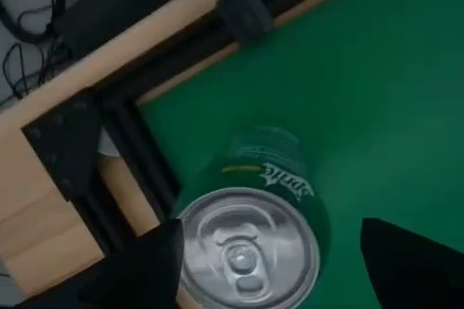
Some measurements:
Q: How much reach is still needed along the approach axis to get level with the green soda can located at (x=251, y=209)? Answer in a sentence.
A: In the pointing direction, the distance still to close between the jaws and the green soda can located at (x=251, y=209) is 0.7 centimeters.
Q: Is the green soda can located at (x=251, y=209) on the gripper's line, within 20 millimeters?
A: Yes
